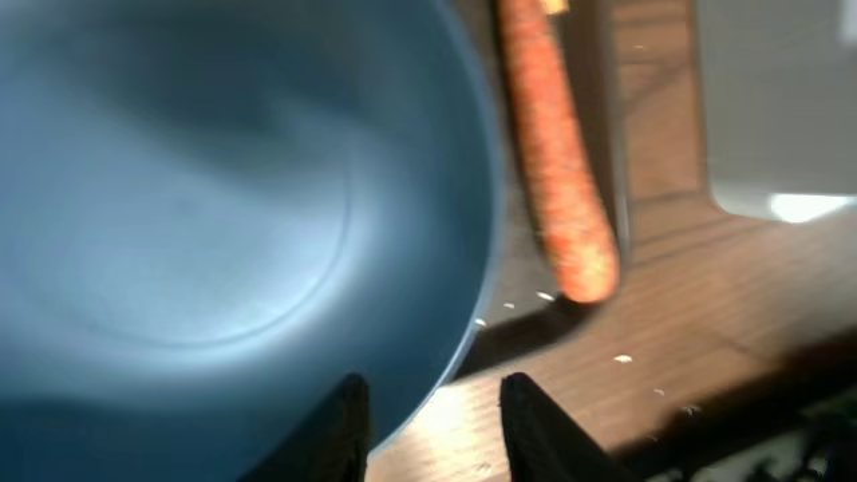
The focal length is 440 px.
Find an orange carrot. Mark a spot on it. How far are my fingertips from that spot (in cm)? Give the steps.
Where the fingertips would meet: at (426, 395), depth: about 9.5 cm
Orange carrot: at (567, 200), depth: about 16.5 cm
Ahead = object depth - fingertip depth = 16.5 - 9.5 = 7.0 cm
Right of the fingertips: about 5.3 cm
Down from the fingertips: about -5.0 cm
Straight-line distance = sqrt(ahead^2 + right^2 + down^2) = sqrt(7.0^2 + 5.3^2 + (-5.0)^2) = 10.1 cm
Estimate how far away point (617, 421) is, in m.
0.240
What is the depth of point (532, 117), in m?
0.159
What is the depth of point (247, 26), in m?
0.140
